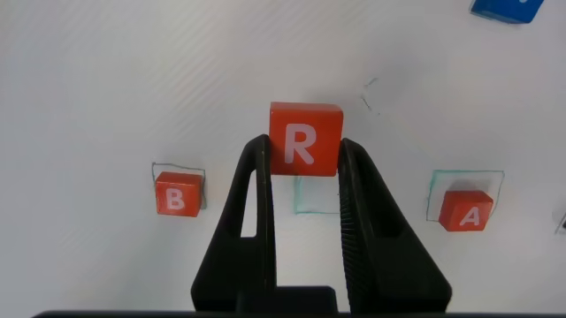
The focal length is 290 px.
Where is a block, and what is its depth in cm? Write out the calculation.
Location: (305, 124)
Endpoints: (269, 138), (339, 140)
Span in the image = sqrt((339 - 269)^2 + (140 - 138)^2) = 70 px
Actual span ≈ 2.8 cm
Depth = focal length * actual span / span in the image = 290 * 2.8 / 70 = 11.6 cm
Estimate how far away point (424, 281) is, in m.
0.07
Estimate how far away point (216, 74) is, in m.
0.19
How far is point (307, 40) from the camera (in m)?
0.18
